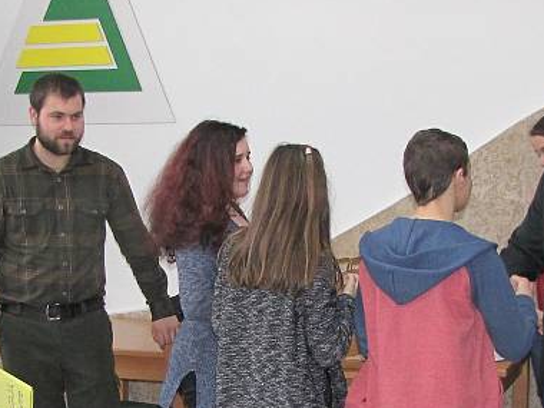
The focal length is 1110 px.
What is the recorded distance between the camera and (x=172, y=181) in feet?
9.80

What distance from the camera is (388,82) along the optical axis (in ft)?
14.1

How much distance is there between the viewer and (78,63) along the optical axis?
4.73m

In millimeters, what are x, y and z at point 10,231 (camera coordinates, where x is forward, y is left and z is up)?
(3485, 827, -85)

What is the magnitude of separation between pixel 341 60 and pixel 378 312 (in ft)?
6.40

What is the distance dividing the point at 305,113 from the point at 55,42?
116 centimetres

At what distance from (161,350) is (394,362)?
1.58 m

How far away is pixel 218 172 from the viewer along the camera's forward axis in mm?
2950

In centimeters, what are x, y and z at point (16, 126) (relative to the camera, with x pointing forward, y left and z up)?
(488, 113, 34)

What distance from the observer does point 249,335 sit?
2594 millimetres

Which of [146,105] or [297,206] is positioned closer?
[297,206]

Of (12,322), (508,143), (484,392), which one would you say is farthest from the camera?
(508,143)

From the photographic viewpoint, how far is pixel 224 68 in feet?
14.8

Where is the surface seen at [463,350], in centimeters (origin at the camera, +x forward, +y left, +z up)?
(251, -43, -33)

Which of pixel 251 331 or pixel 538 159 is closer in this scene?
pixel 251 331

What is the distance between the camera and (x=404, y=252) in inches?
98.8

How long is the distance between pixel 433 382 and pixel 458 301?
7.6 inches

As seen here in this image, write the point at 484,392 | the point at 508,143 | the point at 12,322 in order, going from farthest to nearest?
the point at 508,143, the point at 12,322, the point at 484,392

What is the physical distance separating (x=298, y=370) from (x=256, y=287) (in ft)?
0.71

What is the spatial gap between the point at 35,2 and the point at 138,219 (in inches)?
61.5

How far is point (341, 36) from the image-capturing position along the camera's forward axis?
171 inches

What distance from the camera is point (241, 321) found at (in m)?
2.61

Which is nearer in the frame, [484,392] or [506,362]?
[484,392]
